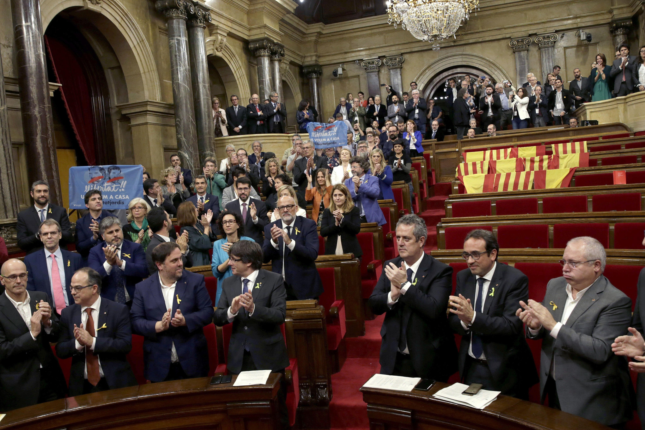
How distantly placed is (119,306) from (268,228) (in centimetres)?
138

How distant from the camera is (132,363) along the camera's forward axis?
290 cm

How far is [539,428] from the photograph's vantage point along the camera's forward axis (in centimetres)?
168

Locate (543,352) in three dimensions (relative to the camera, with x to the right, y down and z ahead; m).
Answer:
(0.90, 0.56, 2.14)

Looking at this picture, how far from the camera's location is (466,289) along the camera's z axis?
94.1 inches

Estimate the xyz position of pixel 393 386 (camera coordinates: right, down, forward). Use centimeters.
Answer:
(28, 68, 208)

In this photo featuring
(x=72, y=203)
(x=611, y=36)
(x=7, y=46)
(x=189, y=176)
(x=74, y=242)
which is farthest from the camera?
(x=611, y=36)

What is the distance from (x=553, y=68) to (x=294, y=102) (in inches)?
257

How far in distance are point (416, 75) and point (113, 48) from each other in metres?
8.49

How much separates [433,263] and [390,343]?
435 mm

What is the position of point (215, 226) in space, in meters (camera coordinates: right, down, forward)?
(-0.99, 0.11, 4.76)

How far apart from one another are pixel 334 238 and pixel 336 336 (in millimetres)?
866

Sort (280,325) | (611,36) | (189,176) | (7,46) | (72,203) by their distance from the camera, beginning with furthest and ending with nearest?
(611,36) > (189,176) > (7,46) > (72,203) > (280,325)

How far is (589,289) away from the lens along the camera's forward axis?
2.05 m

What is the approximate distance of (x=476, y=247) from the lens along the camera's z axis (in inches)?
90.3

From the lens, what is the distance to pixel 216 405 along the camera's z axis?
2189 mm

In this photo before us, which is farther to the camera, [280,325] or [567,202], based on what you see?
[567,202]

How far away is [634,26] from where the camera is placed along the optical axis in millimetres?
12285

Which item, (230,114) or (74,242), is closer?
(74,242)

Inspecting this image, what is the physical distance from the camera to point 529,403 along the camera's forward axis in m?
1.88

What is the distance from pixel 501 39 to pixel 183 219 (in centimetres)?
1233

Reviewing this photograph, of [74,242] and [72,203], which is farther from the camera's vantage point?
[72,203]

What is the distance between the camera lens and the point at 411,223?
252cm
